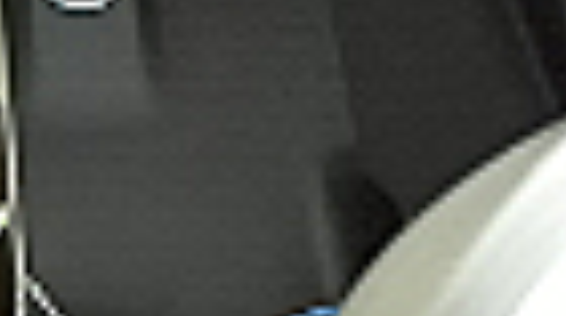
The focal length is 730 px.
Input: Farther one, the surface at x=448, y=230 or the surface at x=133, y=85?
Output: That's the surface at x=133, y=85.
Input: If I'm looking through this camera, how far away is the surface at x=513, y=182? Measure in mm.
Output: Close to 167 mm.
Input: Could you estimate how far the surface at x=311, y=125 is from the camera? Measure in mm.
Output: I'd estimate 486 mm.
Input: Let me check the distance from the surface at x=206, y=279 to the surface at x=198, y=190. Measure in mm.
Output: It's about 55 mm.
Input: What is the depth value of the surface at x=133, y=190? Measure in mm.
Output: Maybe 432 mm.
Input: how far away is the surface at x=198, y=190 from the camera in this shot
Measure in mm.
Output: Close to 445 mm.
